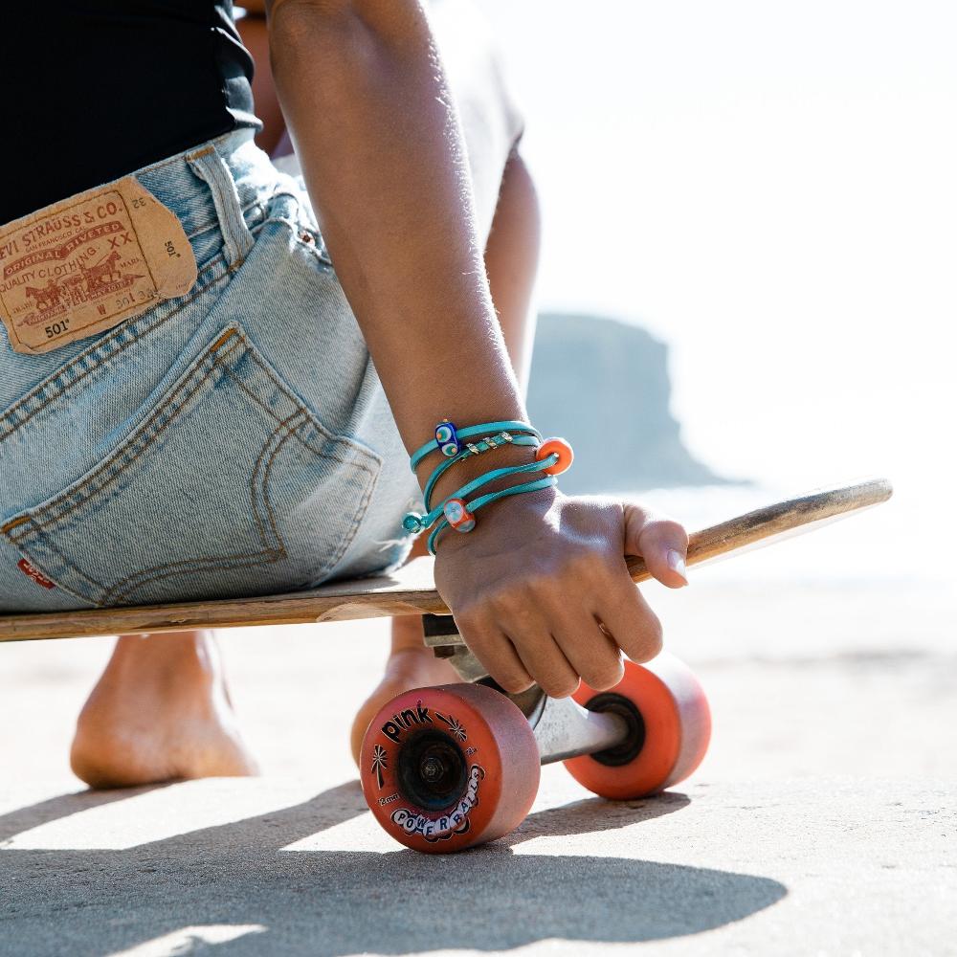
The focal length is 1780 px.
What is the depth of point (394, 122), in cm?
70.1
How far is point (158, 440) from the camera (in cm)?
72.2
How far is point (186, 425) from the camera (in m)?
0.723
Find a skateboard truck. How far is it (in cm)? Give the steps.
Location: (541, 708)
Endpoints: (424, 630), (629, 750)
Size in the image = √((629 − 424)² + (750 − 630)²) = 238 px
Physical size ≈ 10.5 cm
Distance = focal length × physical size ÷ size in the image = 1780 × 10.5 ÷ 238 = 78.5 cm
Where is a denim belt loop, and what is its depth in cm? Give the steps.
Location: (224, 203)
Endpoints: (205, 148), (244, 258)
Size in the image = √((244 − 205)² + (258 − 148)²) = 117 px
Physical size ≈ 4.8 cm
Distance = focal length × physical size ÷ size in the image = 1780 × 4.8 ÷ 117 = 73.0 cm
